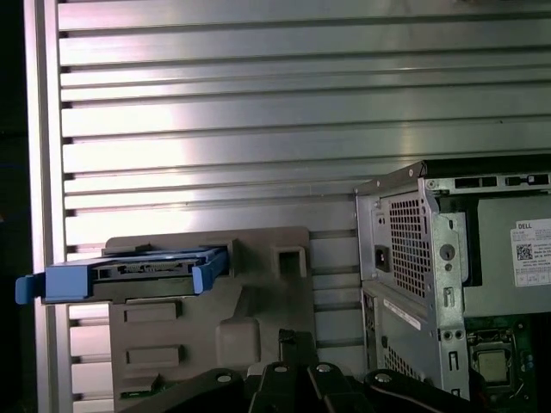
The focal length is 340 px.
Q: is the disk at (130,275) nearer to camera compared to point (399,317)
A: yes
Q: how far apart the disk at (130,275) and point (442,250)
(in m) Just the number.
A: 0.193
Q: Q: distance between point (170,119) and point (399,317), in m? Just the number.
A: 0.302
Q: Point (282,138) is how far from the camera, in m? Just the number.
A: 0.377
